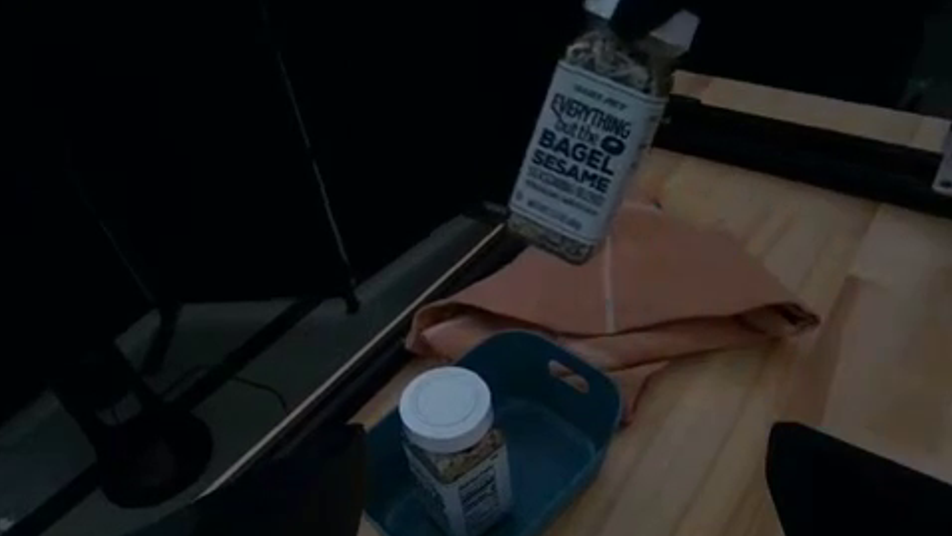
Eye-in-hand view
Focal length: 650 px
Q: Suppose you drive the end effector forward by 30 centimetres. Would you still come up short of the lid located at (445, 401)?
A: no
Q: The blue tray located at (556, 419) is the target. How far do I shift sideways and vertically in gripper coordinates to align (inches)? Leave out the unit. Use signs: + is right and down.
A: (0.7, 5.4)
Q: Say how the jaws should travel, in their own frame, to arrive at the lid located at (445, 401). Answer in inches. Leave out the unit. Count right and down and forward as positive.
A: (-1.7, 3.0, 7.4)
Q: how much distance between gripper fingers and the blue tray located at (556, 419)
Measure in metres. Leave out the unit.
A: 0.322
